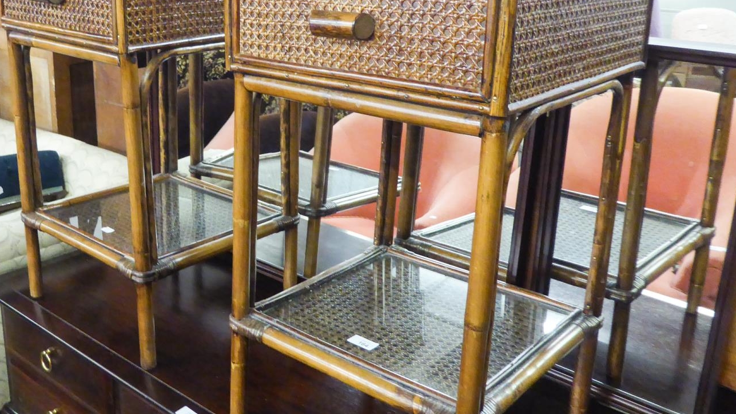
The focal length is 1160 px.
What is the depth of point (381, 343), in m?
1.331
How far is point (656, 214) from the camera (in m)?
1.454
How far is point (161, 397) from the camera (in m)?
1.489
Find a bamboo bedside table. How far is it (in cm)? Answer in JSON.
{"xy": [439, 80], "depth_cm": 110.2}
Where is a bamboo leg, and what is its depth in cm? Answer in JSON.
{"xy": [477, 329], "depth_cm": 113.7}
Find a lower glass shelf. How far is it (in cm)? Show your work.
Location: (412, 325)
Edge pixels: (234, 322), (595, 327)
Apparent size = √((595 - 234)² + (327 - 322)²) = 361 px
Real size ≈ 42.8 cm
Distance from the camera = focal length × real size / apparent size = 1160 × 42.8 / 361 = 137.5 cm
